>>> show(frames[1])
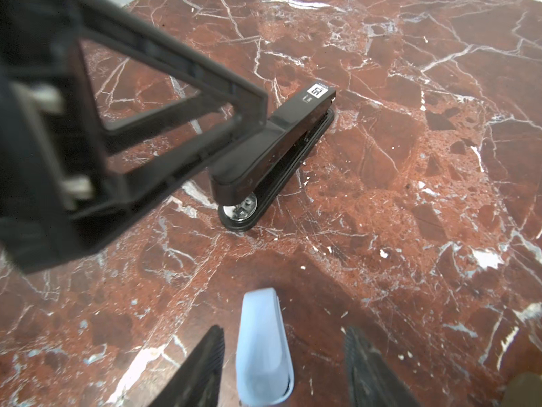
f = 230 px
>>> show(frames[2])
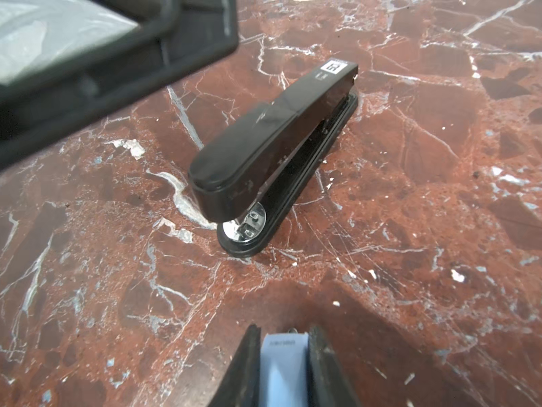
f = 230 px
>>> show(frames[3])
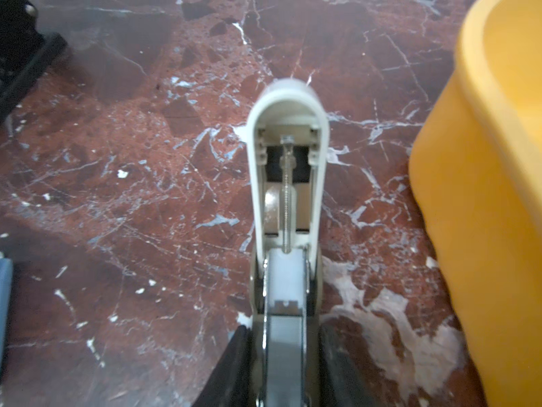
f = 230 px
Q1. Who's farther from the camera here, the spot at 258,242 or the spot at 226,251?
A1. the spot at 226,251

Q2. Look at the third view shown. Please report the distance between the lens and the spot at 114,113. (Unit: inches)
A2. 6.2 in

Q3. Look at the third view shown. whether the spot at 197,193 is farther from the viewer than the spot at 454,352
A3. yes

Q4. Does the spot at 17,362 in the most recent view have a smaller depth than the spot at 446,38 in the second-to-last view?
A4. yes

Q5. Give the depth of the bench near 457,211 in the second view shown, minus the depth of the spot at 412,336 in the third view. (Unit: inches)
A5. 1.5 in

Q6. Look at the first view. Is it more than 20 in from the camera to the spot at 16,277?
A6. no

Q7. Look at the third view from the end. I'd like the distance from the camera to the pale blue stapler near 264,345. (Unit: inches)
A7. 5.2 in

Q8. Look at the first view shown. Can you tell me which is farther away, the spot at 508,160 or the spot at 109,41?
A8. the spot at 508,160

